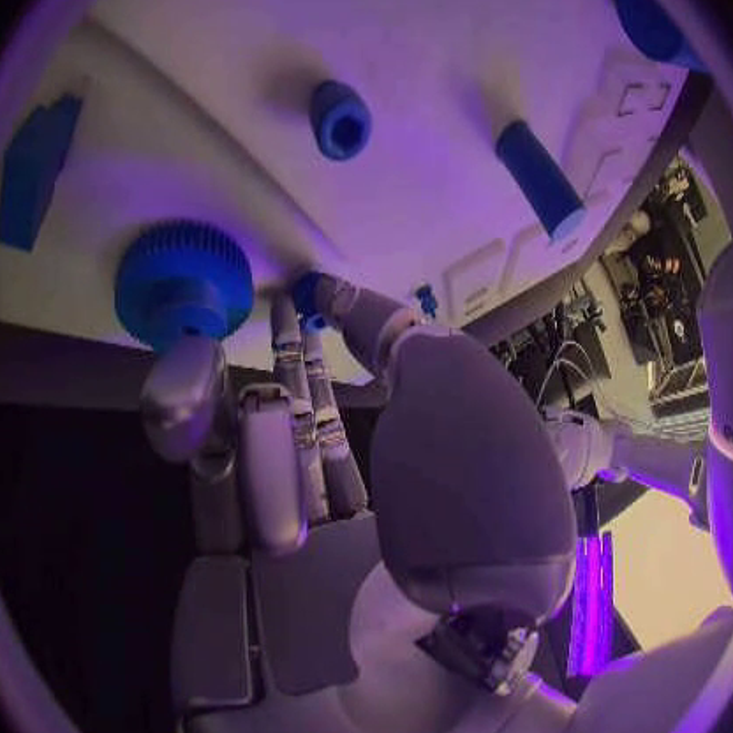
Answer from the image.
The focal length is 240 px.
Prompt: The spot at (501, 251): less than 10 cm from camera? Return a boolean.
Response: False

